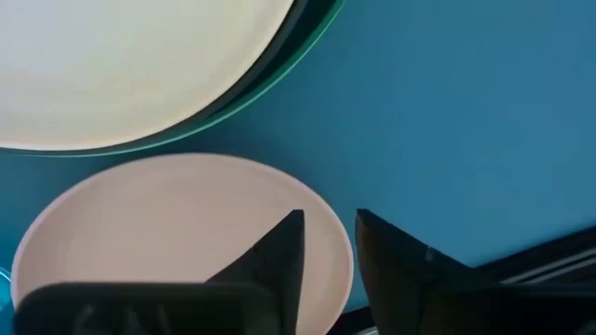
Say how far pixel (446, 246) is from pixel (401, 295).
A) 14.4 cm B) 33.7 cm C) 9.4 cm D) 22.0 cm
D
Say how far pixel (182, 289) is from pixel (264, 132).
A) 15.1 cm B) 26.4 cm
A
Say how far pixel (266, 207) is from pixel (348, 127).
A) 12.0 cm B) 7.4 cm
B
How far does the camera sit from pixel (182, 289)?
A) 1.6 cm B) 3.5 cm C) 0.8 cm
B
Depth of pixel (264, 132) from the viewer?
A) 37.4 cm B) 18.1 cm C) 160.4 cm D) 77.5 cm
B
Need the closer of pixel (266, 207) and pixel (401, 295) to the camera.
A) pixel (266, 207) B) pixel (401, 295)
B
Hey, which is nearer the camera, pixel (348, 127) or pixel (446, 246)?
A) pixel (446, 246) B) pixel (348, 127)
B
